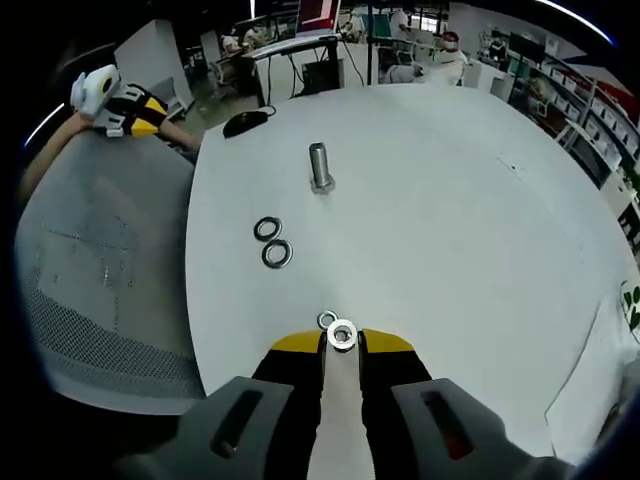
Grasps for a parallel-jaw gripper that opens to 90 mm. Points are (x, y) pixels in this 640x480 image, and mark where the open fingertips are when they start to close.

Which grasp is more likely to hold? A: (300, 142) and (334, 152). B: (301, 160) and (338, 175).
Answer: B

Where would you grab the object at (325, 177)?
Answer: [[295, 166], [346, 168]]

